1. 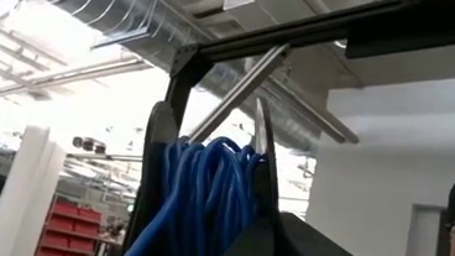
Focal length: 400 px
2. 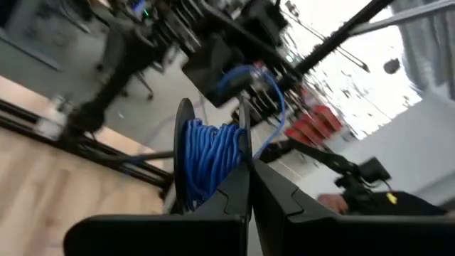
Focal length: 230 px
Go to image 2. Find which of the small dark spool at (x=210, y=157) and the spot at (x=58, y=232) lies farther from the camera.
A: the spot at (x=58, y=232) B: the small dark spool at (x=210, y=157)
A

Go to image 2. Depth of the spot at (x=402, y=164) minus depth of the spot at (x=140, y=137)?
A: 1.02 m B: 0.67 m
B

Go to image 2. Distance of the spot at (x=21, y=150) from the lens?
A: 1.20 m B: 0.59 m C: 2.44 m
B

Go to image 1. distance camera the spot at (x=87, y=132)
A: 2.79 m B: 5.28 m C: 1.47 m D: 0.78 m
B

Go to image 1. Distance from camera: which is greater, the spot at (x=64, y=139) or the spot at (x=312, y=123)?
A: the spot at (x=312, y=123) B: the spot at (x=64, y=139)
B

